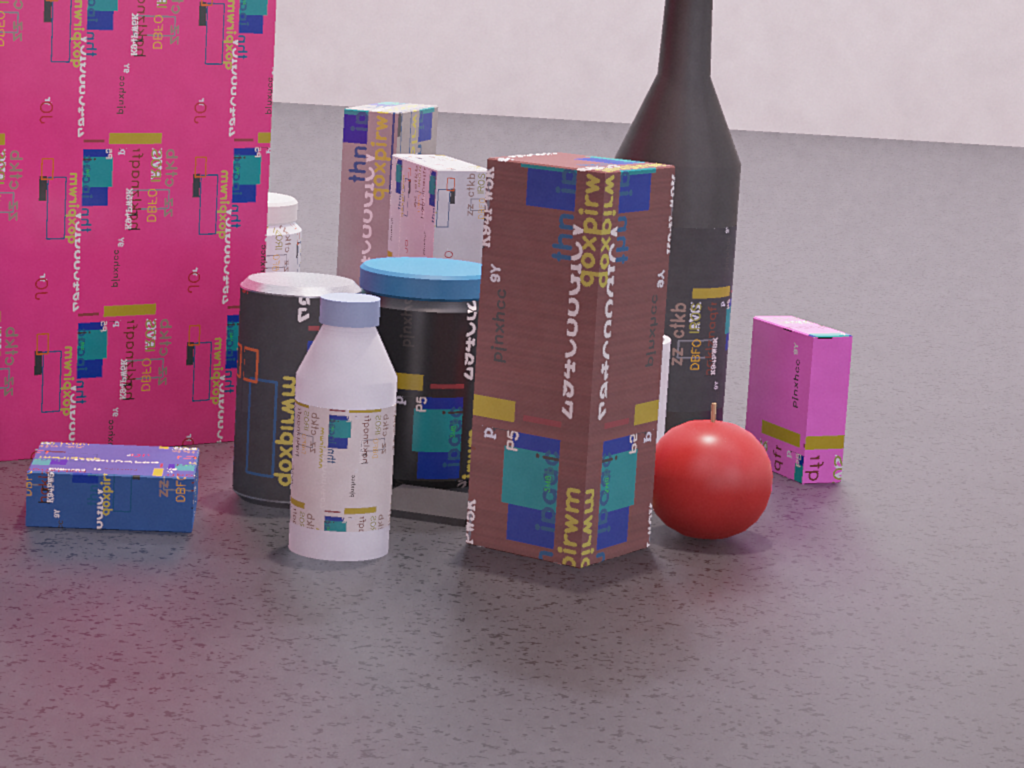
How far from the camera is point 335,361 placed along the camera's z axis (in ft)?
4.352

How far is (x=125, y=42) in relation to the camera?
152.5 cm

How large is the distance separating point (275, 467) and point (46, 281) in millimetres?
190

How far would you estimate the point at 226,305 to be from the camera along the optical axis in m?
1.597

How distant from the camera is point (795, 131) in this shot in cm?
436.4

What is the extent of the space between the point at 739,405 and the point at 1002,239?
1.209 m

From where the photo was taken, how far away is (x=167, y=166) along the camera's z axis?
1.556 m

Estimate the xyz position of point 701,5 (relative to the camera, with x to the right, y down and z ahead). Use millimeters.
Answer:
(111, -223, 1564)

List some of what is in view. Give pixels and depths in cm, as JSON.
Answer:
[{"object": "tile", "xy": [429, 505], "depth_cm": 145.6}]

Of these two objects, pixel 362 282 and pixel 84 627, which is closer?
pixel 84 627

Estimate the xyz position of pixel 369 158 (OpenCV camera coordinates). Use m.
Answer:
(-0.094, -0.148, 1.749)

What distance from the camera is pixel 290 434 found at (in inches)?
56.53

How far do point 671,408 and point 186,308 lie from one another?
29.4 centimetres

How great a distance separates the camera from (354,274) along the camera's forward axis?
1764 millimetres

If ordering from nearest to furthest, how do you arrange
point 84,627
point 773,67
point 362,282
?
1. point 84,627
2. point 362,282
3. point 773,67

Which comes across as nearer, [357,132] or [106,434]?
[106,434]

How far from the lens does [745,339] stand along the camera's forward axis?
7.018 feet

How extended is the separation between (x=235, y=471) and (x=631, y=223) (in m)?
0.275
